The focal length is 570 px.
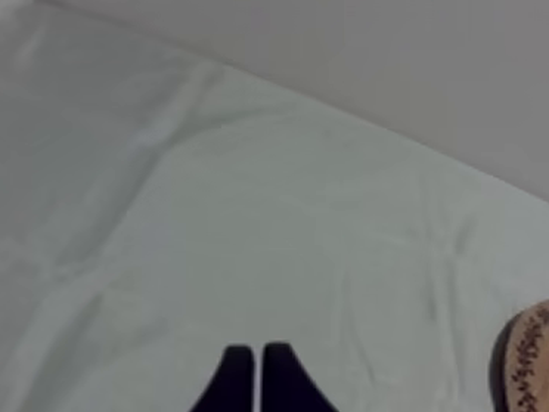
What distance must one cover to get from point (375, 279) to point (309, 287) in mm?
58

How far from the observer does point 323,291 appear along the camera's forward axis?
0.396 metres

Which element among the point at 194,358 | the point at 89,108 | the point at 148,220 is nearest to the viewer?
the point at 194,358

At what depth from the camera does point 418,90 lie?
57.3 centimetres

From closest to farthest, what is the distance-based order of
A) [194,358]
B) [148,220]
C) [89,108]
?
[194,358] < [148,220] < [89,108]

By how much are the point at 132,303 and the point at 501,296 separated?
0.301 meters

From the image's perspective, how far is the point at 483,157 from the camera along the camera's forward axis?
23.59 inches

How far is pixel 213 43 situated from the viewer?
588 mm

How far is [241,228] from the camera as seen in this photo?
0.420m

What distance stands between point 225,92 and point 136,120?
107 millimetres

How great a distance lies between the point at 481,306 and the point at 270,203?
0.623ft

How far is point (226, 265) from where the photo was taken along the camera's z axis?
0.388 m

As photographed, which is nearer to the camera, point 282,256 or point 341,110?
point 282,256

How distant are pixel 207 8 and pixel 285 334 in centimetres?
36.3

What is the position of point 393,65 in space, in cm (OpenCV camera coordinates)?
(12.2, -14.3, 56.4)

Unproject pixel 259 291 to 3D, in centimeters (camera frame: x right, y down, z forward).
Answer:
(-1.0, 5.7, 37.8)

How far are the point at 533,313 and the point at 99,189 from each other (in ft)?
1.160

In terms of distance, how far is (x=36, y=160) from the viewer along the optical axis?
410 mm

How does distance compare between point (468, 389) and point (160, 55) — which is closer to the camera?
point (468, 389)

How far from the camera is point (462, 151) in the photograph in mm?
601

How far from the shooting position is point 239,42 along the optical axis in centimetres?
58.2

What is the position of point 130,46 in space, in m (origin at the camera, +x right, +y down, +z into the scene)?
(-0.150, -0.169, 0.573)

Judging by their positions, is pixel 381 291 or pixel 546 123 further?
pixel 546 123
